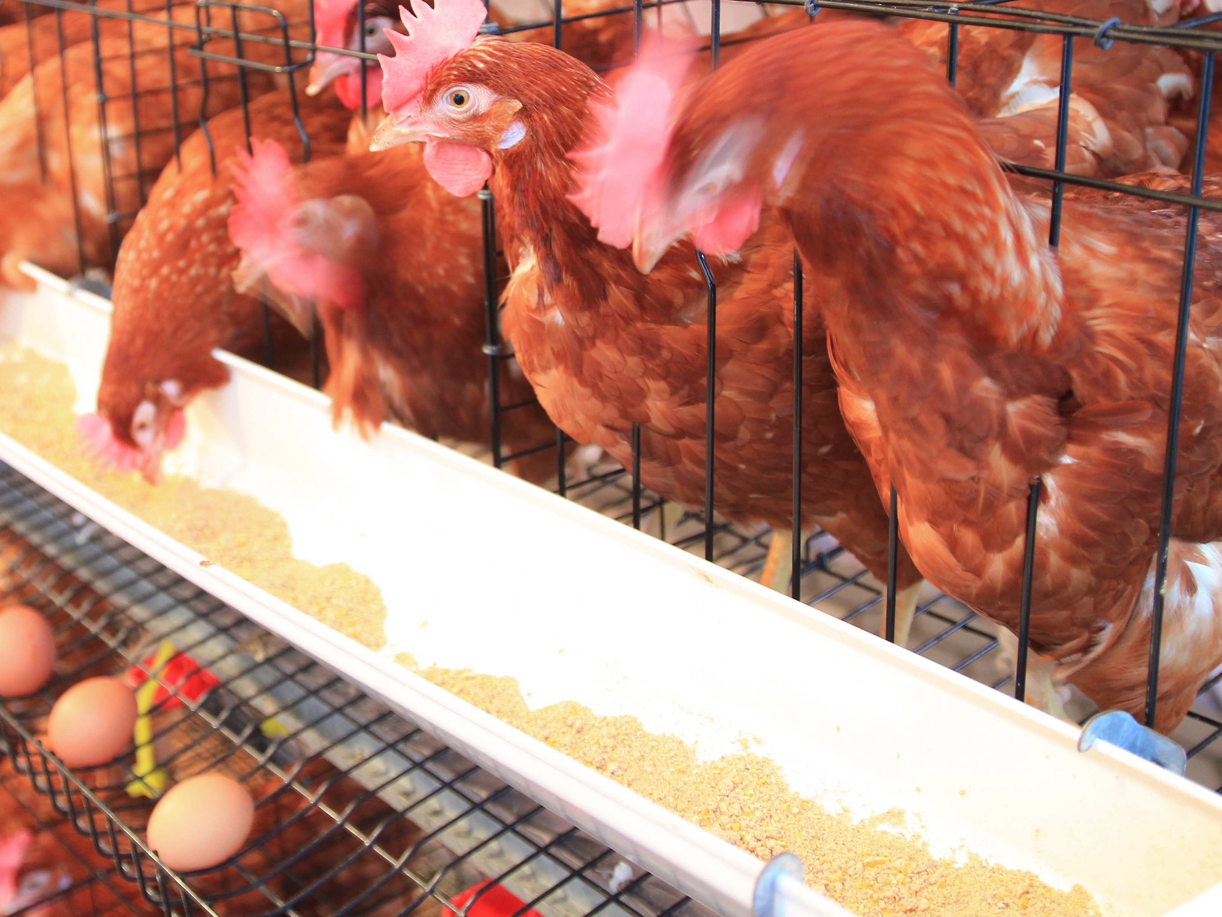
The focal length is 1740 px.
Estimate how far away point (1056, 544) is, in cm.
59.4
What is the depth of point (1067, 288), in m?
0.59
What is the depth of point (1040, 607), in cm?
61.1
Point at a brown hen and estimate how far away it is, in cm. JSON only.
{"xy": [630, 315], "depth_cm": 68.4}
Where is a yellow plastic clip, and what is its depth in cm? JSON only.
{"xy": [146, 731], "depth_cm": 89.6}
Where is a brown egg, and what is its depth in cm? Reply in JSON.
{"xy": [200, 822], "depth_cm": 78.5}
